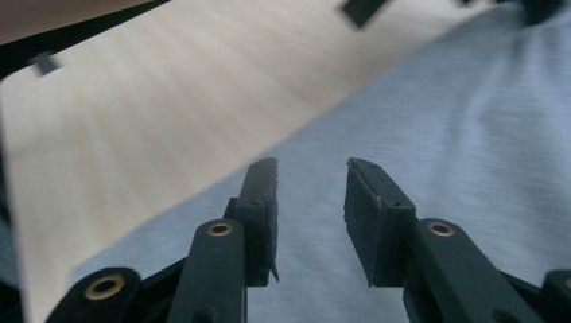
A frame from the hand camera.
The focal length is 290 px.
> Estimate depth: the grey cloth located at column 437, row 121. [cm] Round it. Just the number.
20
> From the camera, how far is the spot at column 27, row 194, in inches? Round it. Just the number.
8
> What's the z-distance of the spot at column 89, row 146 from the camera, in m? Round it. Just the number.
0.23
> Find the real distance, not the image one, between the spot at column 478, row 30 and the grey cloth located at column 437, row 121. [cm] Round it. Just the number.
10
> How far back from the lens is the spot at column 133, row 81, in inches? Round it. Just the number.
11
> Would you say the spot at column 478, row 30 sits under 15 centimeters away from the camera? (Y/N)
N.
